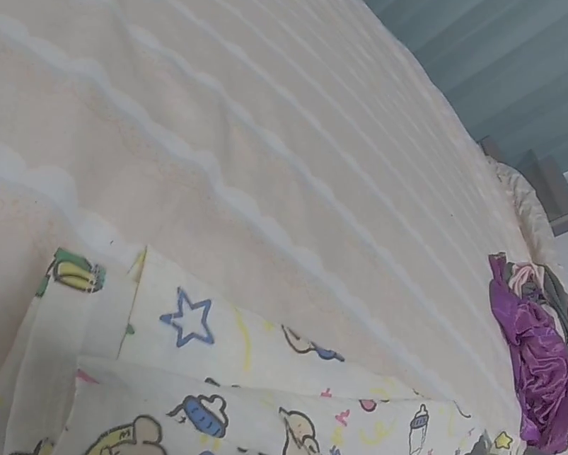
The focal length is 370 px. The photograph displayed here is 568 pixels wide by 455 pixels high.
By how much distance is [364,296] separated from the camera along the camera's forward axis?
0.911 feet

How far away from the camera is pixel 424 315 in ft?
1.148

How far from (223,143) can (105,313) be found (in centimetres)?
14.5

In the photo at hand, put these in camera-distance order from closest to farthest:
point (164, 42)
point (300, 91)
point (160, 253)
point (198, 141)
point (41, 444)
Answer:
point (41, 444)
point (160, 253)
point (198, 141)
point (164, 42)
point (300, 91)

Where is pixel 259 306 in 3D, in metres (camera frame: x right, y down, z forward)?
(-0.012, 0.041, 0.193)

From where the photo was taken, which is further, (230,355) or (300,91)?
(300,91)

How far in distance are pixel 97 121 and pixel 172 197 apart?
0.055 m

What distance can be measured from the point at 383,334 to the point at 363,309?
0.027m

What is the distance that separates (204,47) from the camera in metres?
0.285

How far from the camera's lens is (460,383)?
0.357m

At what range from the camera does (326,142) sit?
0.351 metres

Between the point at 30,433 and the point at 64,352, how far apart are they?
3.0cm

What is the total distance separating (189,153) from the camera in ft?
0.688

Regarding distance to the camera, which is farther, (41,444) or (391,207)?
(391,207)

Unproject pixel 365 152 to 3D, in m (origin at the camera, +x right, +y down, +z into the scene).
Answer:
(0.088, -0.081, 0.412)

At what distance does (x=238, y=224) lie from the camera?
21.1 centimetres

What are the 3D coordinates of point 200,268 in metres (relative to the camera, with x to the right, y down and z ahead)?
(-0.040, 0.019, 0.174)

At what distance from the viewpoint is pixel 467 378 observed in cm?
37.7

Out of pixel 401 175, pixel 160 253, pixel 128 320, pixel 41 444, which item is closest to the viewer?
pixel 41 444

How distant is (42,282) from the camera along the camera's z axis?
113mm

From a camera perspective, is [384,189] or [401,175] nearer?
[384,189]

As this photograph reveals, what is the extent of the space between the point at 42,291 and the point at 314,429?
5.87 inches

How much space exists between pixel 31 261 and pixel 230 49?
0.863 ft
